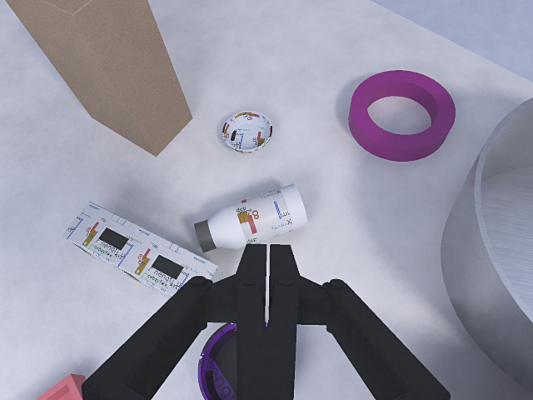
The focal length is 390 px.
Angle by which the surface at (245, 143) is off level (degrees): 0 deg
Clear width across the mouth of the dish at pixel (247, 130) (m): 0.054 m
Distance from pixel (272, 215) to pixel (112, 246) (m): 0.146 m
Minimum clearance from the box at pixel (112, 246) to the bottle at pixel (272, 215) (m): 0.011 m
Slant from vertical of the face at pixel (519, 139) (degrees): 5 deg
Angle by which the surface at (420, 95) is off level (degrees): 90 deg
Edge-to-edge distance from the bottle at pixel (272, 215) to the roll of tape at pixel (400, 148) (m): 0.100 m
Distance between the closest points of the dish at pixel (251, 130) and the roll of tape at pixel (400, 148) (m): 0.089 m
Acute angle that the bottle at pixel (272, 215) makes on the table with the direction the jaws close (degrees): 20 deg
